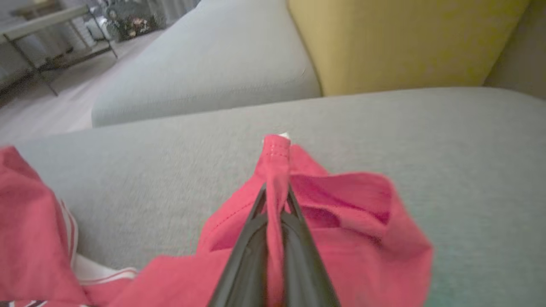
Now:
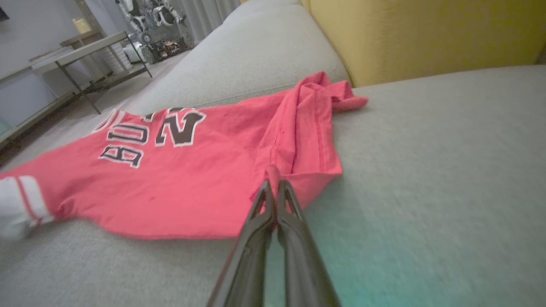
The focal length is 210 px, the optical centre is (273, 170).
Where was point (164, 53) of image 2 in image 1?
[132, 32]
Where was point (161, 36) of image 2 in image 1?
[129, 12]
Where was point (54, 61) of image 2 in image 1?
[2, 33]
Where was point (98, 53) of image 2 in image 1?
[56, 27]
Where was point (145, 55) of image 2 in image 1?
[110, 32]
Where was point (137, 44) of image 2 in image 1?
[101, 19]
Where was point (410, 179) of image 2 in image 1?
hidden
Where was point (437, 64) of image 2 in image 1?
[398, 79]
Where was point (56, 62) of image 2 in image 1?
[4, 35]
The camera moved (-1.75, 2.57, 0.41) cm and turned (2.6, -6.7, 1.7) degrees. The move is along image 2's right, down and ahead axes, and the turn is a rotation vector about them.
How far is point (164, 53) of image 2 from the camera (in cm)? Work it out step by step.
In image 1: (132, 32)
Lens distortion: small
With the camera's turn undone = (132, 32) rotated by (-2.6, 6.7, -1.7) degrees = (165, 57)
Parallax in y = 57 − 53 = 4 px, too small to triangulate
Depth by eye ≈ 275.1 cm
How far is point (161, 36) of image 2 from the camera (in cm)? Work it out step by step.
In image 1: (129, 12)
Lens distortion: too large to triangulate
Depth by eye ≈ 271.7 cm
